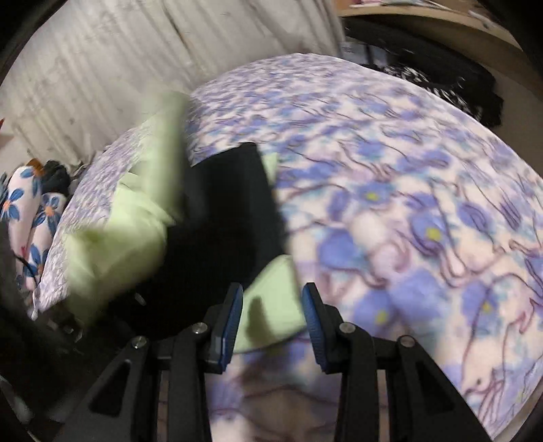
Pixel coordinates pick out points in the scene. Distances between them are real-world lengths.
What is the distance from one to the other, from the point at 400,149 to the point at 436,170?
59 mm

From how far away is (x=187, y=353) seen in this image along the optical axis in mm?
61

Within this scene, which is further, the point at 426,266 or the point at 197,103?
the point at 197,103

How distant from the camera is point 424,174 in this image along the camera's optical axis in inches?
7.19

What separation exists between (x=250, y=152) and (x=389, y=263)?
0.228 metres

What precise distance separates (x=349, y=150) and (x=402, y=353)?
248mm

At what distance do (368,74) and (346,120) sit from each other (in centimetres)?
27.9

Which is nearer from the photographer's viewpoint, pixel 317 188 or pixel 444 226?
pixel 444 226

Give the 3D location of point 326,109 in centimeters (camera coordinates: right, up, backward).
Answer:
(10.2, 23.3, -32.9)

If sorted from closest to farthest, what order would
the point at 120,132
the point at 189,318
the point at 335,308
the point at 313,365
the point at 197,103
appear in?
1. the point at 335,308
2. the point at 313,365
3. the point at 189,318
4. the point at 197,103
5. the point at 120,132

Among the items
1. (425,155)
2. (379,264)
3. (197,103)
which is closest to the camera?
(379,264)

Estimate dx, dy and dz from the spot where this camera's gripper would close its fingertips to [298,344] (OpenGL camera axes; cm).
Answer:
(1.8, -4.6, -1.0)

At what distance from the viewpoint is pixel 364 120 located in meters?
0.276

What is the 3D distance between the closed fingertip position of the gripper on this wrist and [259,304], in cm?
2.2

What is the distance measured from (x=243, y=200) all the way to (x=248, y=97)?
0.439 meters

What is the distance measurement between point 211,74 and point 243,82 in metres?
0.601

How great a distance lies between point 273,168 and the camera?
0.277 metres

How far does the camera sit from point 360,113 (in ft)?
0.958

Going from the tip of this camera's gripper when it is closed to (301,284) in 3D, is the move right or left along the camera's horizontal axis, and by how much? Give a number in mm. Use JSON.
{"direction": "right", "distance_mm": 23}

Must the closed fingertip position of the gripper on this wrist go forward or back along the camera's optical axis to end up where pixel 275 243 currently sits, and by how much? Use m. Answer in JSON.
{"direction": "forward", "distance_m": 0.052}

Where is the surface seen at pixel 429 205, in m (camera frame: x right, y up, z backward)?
(0.151, 0.028, -0.158)

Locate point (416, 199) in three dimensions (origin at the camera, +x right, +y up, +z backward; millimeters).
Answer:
(142, 34, -168)

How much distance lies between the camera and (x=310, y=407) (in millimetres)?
102

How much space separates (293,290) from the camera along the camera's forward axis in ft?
0.457

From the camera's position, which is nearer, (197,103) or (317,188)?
(317,188)

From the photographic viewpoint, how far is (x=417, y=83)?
1.513 ft

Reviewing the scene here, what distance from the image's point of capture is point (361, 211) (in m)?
0.182
